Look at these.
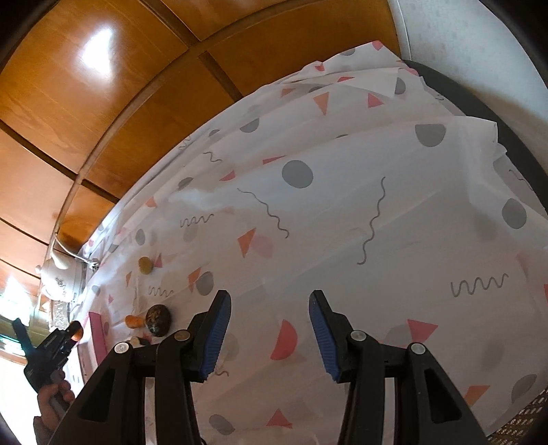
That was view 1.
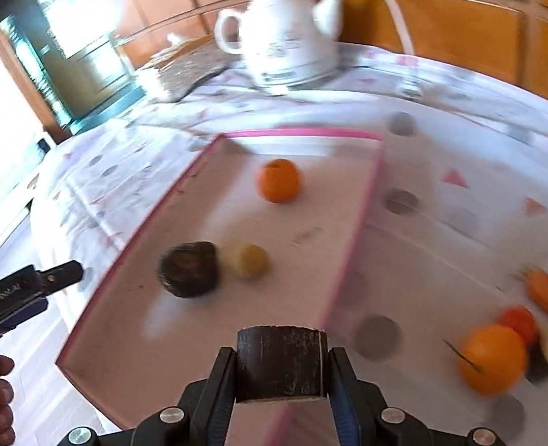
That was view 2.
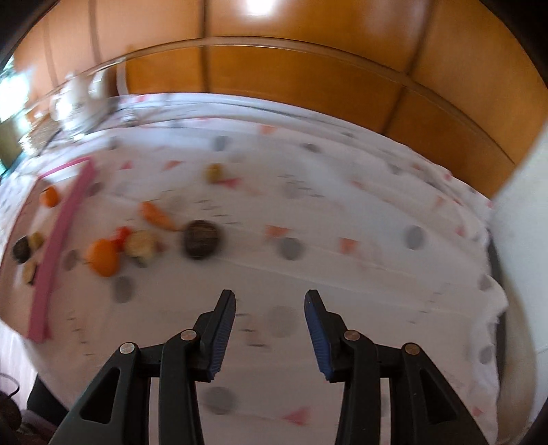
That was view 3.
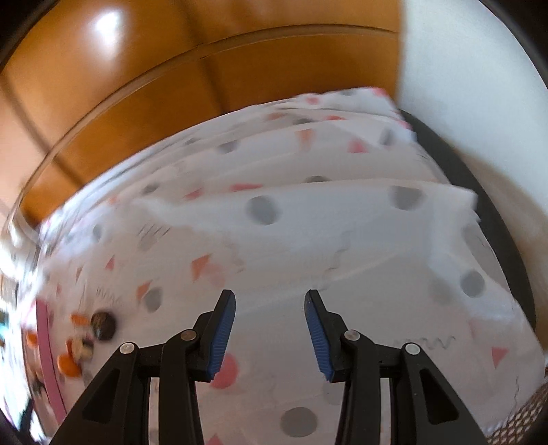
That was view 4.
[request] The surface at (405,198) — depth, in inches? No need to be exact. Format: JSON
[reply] {"value_in": 6}
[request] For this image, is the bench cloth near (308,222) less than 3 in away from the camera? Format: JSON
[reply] {"value": false}
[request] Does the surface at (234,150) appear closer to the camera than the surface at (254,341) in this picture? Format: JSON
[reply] {"value": false}
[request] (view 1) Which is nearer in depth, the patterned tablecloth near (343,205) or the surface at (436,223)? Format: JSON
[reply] {"value": "surface at (436,223)"}
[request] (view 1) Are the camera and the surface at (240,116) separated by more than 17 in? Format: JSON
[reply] {"value": false}
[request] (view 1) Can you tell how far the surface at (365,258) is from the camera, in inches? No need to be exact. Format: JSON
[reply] {"value_in": 7}
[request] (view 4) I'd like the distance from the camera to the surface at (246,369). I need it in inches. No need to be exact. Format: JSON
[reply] {"value_in": 6}
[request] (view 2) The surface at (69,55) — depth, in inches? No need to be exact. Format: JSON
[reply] {"value_in": 121}
